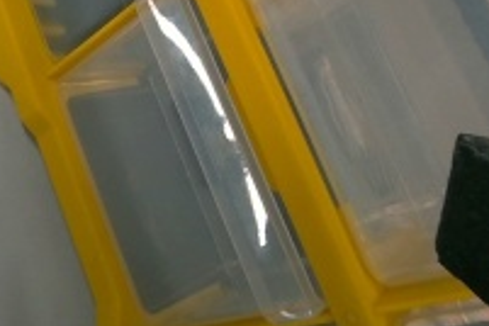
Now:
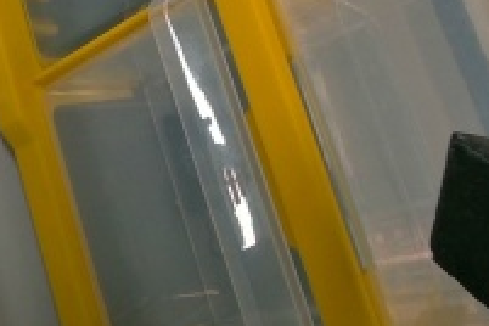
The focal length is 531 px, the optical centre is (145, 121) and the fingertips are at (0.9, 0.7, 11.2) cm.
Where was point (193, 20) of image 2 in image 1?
[175, 9]
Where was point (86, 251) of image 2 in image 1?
[107, 223]
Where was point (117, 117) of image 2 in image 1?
[126, 103]
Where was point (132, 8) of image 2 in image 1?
[123, 3]
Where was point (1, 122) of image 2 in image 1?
[22, 115]
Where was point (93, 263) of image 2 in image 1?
[115, 234]
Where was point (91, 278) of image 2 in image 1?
[114, 246]
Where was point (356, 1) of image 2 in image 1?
out of view
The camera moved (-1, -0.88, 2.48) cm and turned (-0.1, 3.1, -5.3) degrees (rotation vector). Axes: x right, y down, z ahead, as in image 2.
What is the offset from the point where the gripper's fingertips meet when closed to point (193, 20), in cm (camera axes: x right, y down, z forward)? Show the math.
Match in image 1: (175, 9)
Lens distortion: small
With the camera's turn undone = (175, 9) rotated by (0.1, -3.1, 5.3) degrees = (157, 10)
Disparity in x = 157 − 193 = -36 px
Pixels from centre = 157 − 145 = 12 px
Depth = (focal length × move right − pixels from centre × move ahead) / disparity = (531 × (-1) − 12 × 2.48) / (-36) = (-531 − 29.76) / (-36) = -560.76 / (-36) = 15.6 cm
Right of the camera = (x − centre x) × depth / focal length = (193 − 145) × 15.6 / 531 = 1.4 cm
Down from the camera = (y − centre y) × depth / focal length = (20 − 121) × 15.6 / 531 = -3.0 cm
Offset = (right, down, depth) − fingertips = (1.4, -3.0, 15.6) − (0.9, 0.7, 11.2) = (0.5, -3.7, 4.4) cm
Between the fingers? no
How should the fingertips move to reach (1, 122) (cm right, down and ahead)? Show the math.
Match in image 1: (22, 115)
Lens distortion: small
With the camera's turn undone = (22, 115) rotated by (0.1, -3.1, 5.3) degrees = (-8, 101)
Disparity in y = 101 − 122 = -21 px
Pixels from centre = 101 − 121 = -20 px
Depth = (focal length × move down − pixels from centre × move ahead) / disparity = (531 × (-0.88) − (-20) × 2.48) / (-21) = (-467.28 − (-49.6)) / (-21) = -417.68 / (-21) = 19.9 cm
Right of the camera = (x − centre x) × depth / focal length = (1 − 145) × 19.9 / 531 = -5.4 cm
Down from the camera = (y − centre y) × depth / focal length = (122 − 121) × 19.9 / 531 = 0.0 cm
Offset = (right, down, depth) − fingertips = (-5.4, 0.0, 19.9) − (0.9, 0.7, 11.2) = (-6.3, -0.7, 8.7) cm
Between the fingers? no
